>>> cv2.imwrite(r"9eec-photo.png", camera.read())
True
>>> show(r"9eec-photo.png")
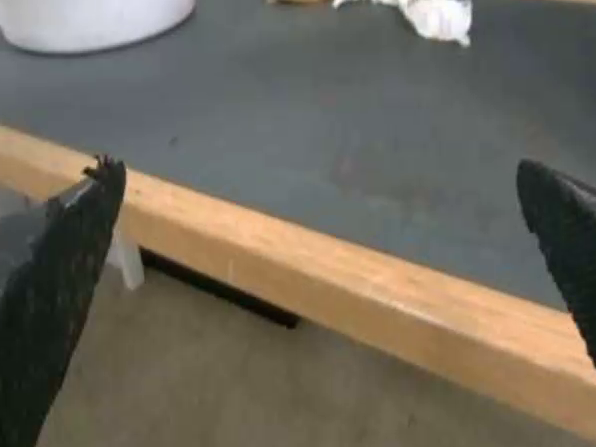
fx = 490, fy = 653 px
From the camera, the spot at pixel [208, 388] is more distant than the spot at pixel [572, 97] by 31.8in.
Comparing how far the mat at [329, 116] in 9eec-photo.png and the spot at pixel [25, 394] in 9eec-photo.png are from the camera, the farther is the mat at [329, 116] in 9eec-photo.png.
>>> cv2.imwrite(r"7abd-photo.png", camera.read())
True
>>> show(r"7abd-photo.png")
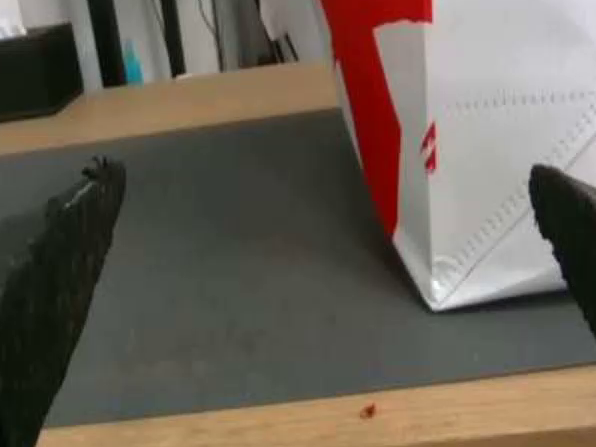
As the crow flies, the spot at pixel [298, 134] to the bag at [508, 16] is 12.8in.
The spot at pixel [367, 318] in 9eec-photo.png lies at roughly 9.0in from the camera.
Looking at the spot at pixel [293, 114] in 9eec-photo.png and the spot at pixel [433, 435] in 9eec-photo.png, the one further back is the spot at pixel [433, 435] in 9eec-photo.png.
